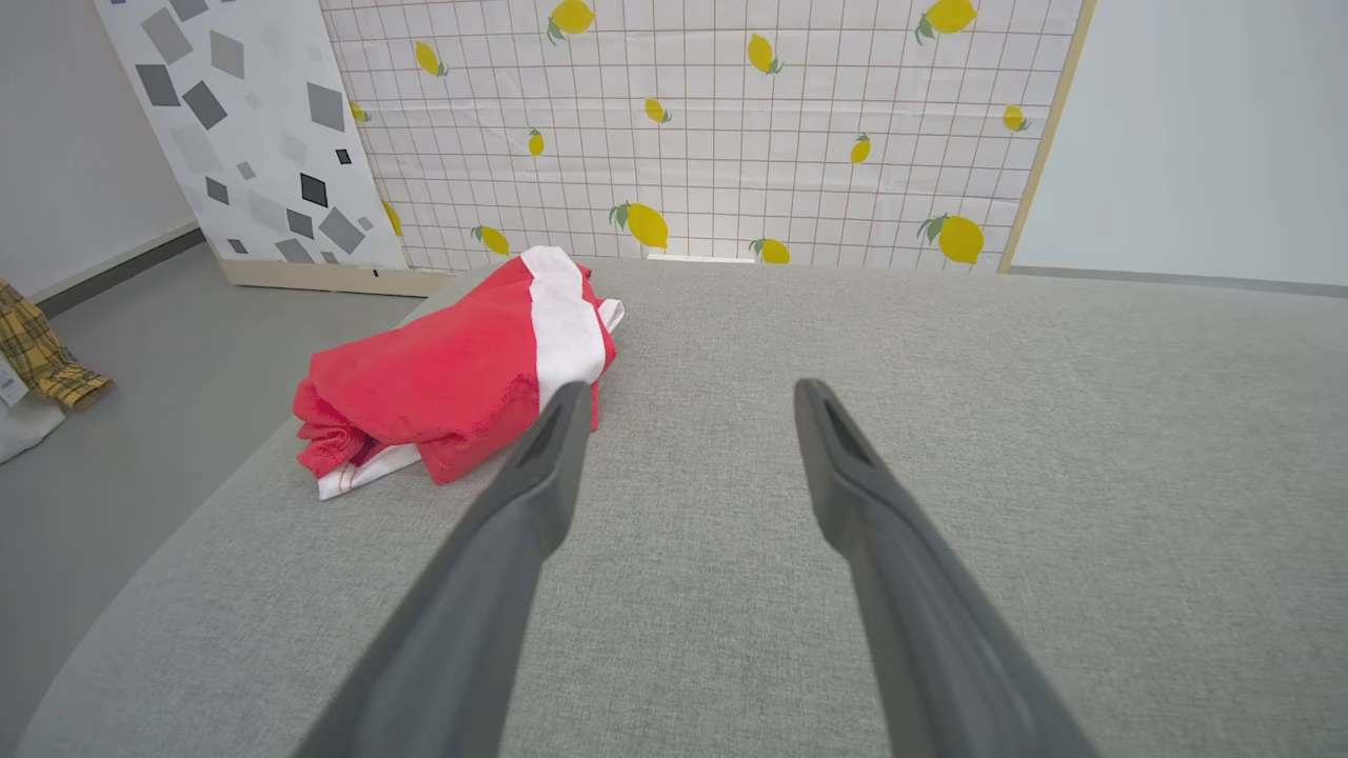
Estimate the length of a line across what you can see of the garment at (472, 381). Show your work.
True span ≈ 20.6 cm
Endpoints: (304, 465), (622, 308)
Apparent span = √((622 − 304)² + (465 − 308)²) = 355 px
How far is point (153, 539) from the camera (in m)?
0.716
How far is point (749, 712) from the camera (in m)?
0.197
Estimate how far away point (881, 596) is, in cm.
6.9
